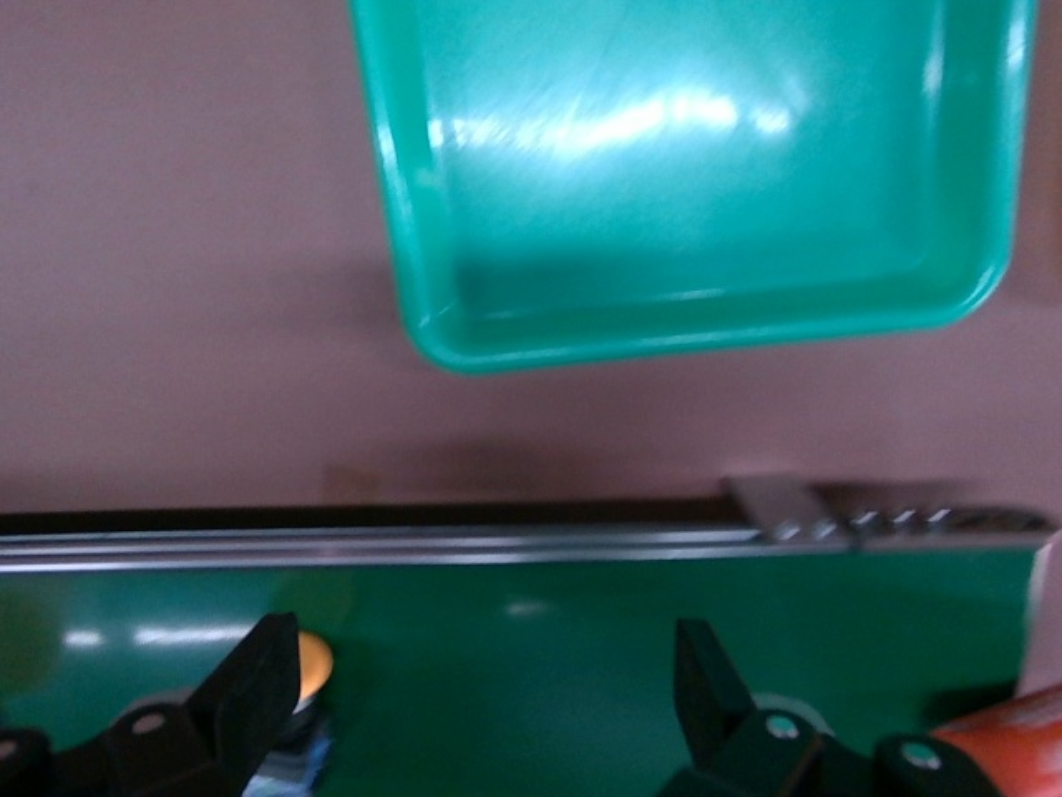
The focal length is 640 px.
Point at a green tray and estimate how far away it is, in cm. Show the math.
Position in the image: (621, 178)
Endpoints: (384, 185), (1016, 185)
Span in the image = 1016 − 384 = 632 px
Physical span ≈ 25.2 cm
Depth = focal length × physical span ÷ span in the image = 640 × 25.2 ÷ 632 = 25.5 cm
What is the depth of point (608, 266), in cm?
29.0
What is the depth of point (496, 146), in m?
0.277
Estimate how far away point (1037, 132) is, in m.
0.265
